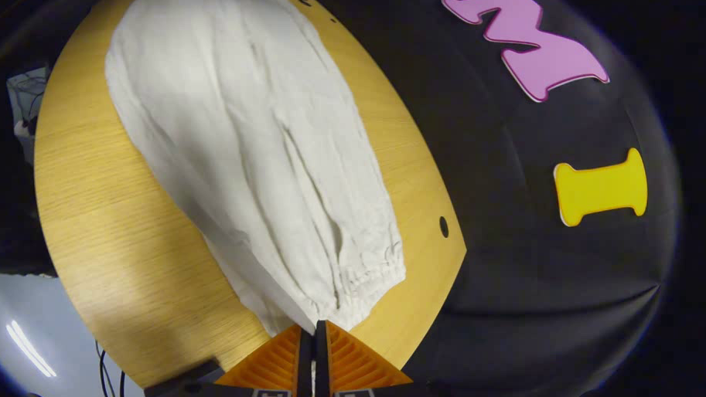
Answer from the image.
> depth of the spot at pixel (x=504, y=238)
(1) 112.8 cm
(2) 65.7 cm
(2)
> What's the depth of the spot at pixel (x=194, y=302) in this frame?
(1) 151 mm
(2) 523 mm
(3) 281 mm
(1)
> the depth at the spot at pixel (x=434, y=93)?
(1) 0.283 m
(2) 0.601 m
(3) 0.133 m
(2)
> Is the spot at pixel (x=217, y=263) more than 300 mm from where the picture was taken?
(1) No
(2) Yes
(1)
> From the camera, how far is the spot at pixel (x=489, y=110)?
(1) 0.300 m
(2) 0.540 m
(2)
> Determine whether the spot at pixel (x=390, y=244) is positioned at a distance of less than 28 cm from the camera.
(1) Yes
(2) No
(2)
